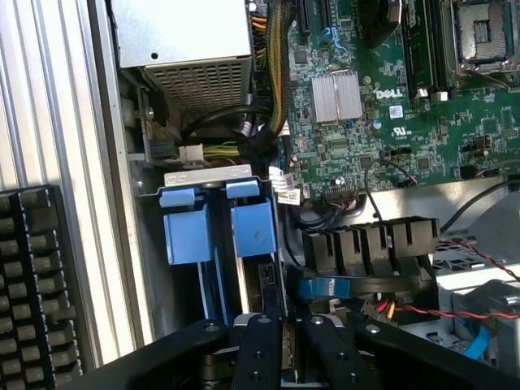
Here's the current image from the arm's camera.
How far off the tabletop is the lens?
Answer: The camera is at 12.7 inches.
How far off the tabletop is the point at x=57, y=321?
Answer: It's 1.2 inches up.
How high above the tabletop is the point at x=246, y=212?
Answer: Its height is 6.1 inches.
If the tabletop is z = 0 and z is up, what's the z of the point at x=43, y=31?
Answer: It's 0.0 inches up.
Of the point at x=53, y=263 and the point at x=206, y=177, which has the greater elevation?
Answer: The point at x=206, y=177 is higher.
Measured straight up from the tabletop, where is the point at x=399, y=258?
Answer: It's 3.5 inches up.
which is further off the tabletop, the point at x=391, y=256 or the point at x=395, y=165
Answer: It's the point at x=391, y=256.
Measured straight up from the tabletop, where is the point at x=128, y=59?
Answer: It's 6.6 inches up.
